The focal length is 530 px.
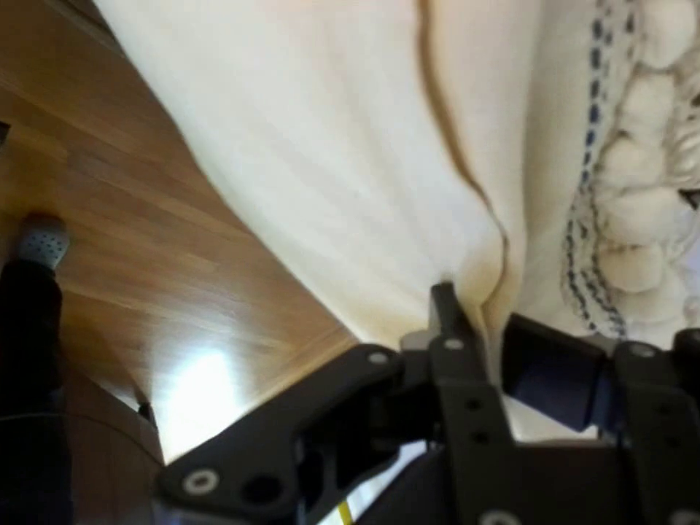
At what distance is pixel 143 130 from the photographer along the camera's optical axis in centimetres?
142.5

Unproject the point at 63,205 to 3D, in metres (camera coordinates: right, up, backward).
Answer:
(-0.807, 0.160, -1.530)

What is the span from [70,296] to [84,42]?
93.9 cm

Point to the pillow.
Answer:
(344, 160)

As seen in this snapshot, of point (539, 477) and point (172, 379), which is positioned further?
point (172, 379)

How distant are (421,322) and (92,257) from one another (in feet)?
5.778

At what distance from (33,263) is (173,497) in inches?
68.07

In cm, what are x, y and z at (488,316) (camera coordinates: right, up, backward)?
(3.8, -1.5, -14.6)

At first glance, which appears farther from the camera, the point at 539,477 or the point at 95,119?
the point at 95,119

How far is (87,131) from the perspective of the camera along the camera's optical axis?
1370mm

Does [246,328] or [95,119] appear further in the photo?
[246,328]

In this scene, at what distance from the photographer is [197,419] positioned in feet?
9.651

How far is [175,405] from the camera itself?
271.2 cm

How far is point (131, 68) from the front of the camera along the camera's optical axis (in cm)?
127.9

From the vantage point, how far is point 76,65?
123.1 cm

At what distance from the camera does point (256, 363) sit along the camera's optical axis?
268.0cm

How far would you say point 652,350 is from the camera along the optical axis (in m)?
0.121

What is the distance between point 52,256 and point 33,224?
112 mm
